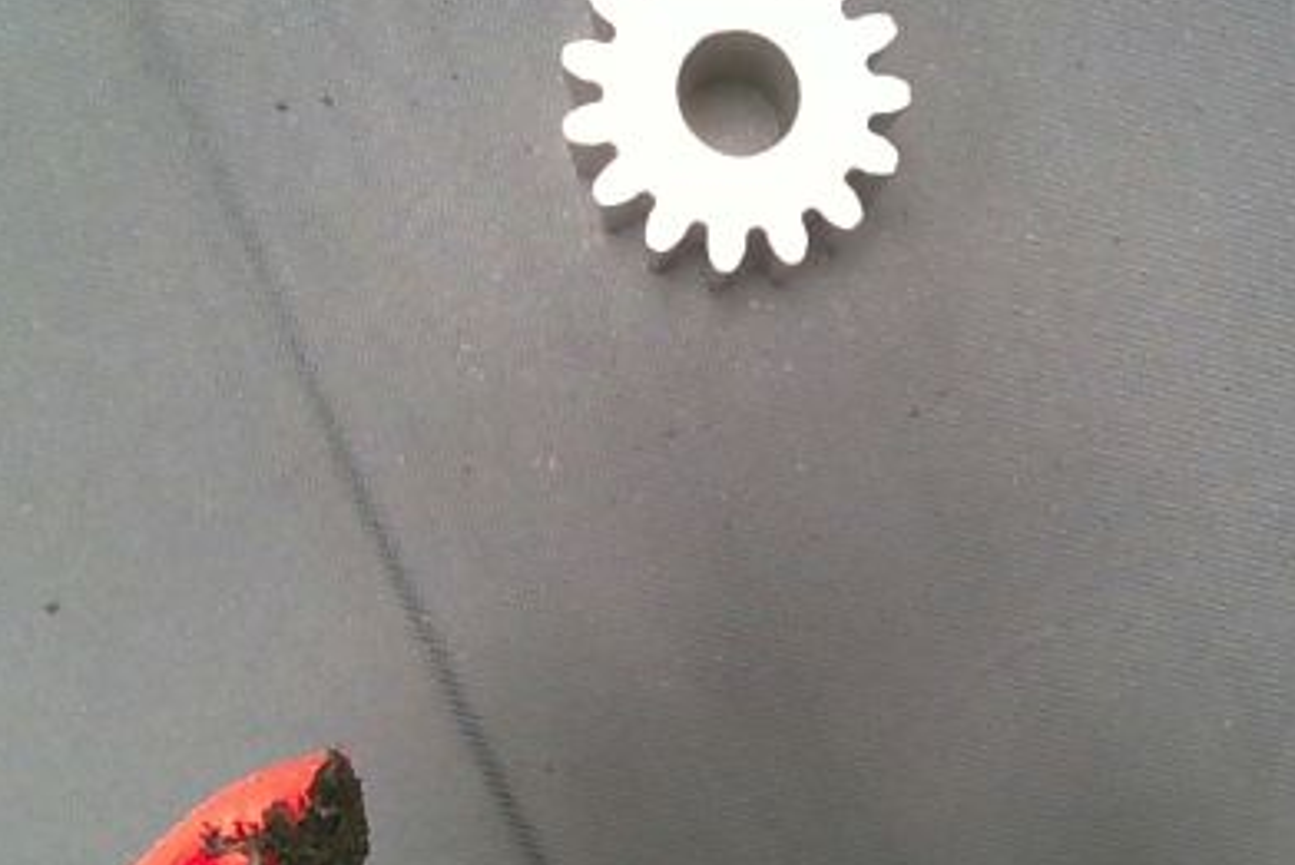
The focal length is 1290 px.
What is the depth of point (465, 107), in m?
0.172
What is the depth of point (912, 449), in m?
0.183
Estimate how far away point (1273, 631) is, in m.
0.191
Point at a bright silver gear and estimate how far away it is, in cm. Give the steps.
Position in the image: (733, 4)
Opposite edges: (595, 190), (843, 14)
Size in the image = √((843 − 595)² + (190 − 14)²) = 304 px
True size ≈ 3.6 cm
Distance from the camera = focal length × true size / size in the image = 1290 × 3.6 / 304 = 15.3 cm
